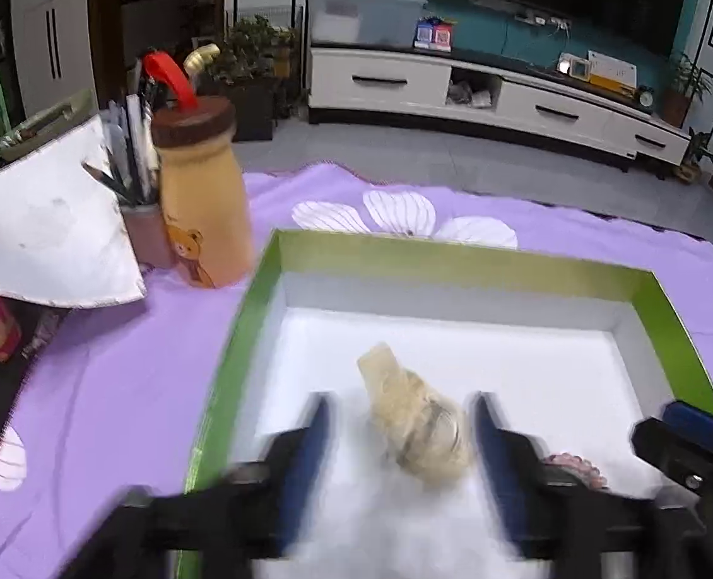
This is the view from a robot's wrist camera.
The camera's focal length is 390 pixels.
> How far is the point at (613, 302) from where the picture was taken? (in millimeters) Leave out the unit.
252
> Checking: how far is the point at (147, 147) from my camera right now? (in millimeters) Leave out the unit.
291
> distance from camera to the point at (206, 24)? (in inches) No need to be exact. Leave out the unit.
109
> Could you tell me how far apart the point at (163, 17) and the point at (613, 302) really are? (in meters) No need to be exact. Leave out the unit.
3.56
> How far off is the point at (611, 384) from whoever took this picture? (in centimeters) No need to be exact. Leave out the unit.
24
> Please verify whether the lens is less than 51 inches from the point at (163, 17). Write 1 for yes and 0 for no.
0
